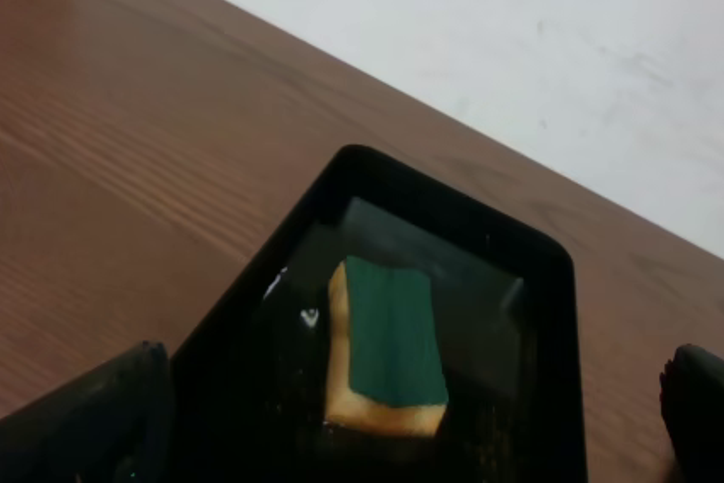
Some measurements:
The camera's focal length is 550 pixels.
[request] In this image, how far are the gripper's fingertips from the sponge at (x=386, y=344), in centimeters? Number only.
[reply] 18.1
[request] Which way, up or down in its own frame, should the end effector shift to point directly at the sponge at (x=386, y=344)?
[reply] down
